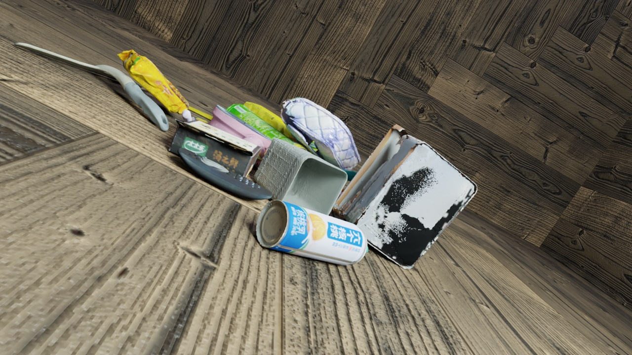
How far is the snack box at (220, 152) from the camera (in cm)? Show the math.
Edge pixels: (174, 133), (256, 160)
Real span ≈ 12.6 cm
Apparent span = √((256 − 174)² + (160 − 133)²) = 86 px
Focal length ≈ 450 px
Distance = focal length × real span / apparent span = 450 × 12.6 / 86 = 65.9 cm
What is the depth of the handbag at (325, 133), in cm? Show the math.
Edge pixels: (281, 104), (360, 160)
Real span ≈ 19.3 cm
Apparent span = √((360 − 281)² + (160 − 104)²) = 97 px
Distance = focal length × real span / apparent span = 450 × 19.3 / 97 = 89.5 cm
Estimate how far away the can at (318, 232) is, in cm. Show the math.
Edge pixels: (257, 219), (367, 247)
Real span ≈ 13.2 cm
Apparent span = √((367 − 257)² + (247 − 219)²) = 114 px
Distance = focal length × real span / apparent span = 450 × 13.2 / 114 = 52.1 cm
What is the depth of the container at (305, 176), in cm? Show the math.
Edge pixels: (261, 160), (337, 198)
Real span ≈ 13.1 cm
Apparent span = √((337 − 261)² + (198 − 160)²) = 85 px
Distance = focal length × real span / apparent span = 450 × 13.1 / 85 = 69.4 cm
